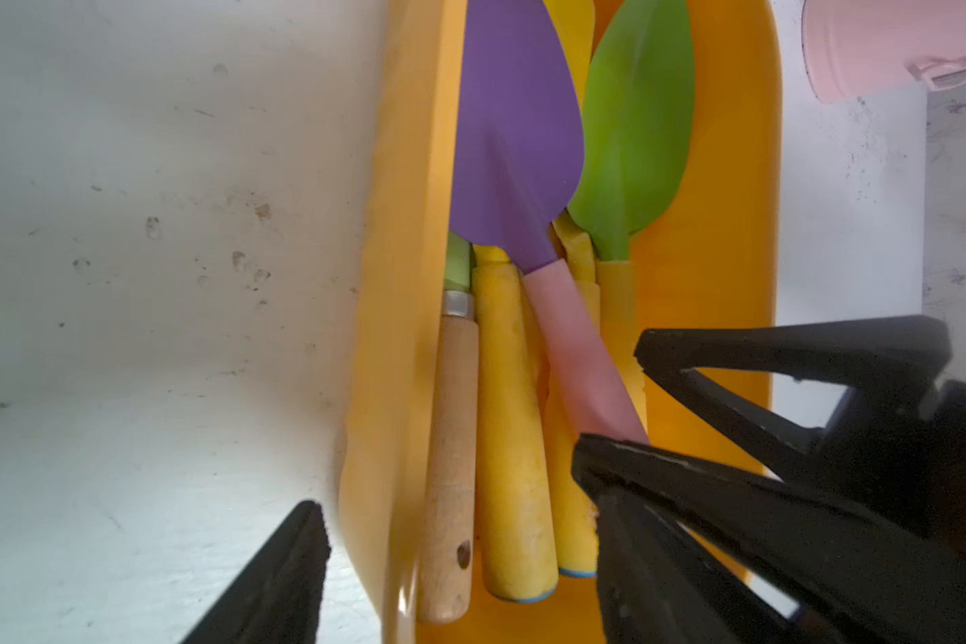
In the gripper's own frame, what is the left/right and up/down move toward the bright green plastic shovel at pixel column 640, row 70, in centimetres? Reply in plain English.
To line the gripper up with the bright green plastic shovel at pixel column 640, row 70 in its own frame, it should move 6.9 centimetres right and 7.0 centimetres up.
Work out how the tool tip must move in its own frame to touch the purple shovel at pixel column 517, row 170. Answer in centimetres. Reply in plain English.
Measured from the fingertips in the gripper's own frame, the purple shovel at pixel column 517, row 170 lies 1.6 centimetres right, 4.3 centimetres up and 9.6 centimetres forward.
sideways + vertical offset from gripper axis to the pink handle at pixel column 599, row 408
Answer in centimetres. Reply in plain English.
Aligning the claw with the pink handle at pixel column 599, row 408 in gripper coordinates takes 4.2 centimetres right and 2.2 centimetres down.
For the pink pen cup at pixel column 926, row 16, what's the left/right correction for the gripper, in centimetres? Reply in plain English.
Centering the tool tip on the pink pen cup at pixel column 926, row 16 calls for a sideways translation of 31.9 centimetres right.
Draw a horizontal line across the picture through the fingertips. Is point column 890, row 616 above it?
No.
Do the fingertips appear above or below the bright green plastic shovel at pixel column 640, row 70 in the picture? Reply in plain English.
The fingertips appear below the bright green plastic shovel at pixel column 640, row 70 in the picture.
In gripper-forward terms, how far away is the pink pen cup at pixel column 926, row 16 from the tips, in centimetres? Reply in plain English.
In the pointing direction, the distance still to close between the jaws and the pink pen cup at pixel column 926, row 16 is 29.7 centimetres.
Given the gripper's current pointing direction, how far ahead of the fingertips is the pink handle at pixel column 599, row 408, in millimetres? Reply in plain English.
Moving straight along its axis, the tool tip reaches the level of the pink handle at pixel column 599, row 408 after 54 millimetres.
